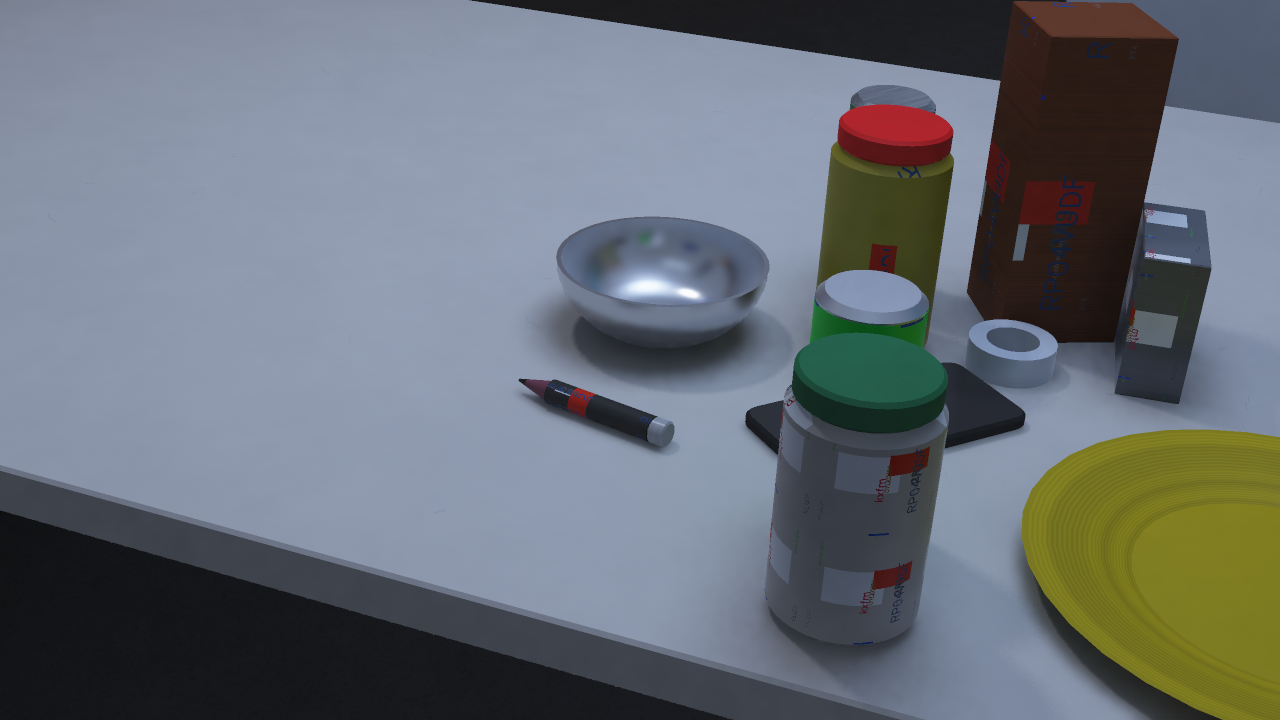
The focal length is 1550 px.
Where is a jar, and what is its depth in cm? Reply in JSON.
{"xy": [856, 487], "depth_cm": 65.6}
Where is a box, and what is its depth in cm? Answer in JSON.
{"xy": [1162, 303], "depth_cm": 88.8}
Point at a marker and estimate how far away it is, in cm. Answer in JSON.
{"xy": [603, 410], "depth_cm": 85.6}
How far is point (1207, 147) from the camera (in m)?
1.304
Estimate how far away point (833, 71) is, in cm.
144.1
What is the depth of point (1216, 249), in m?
1.117
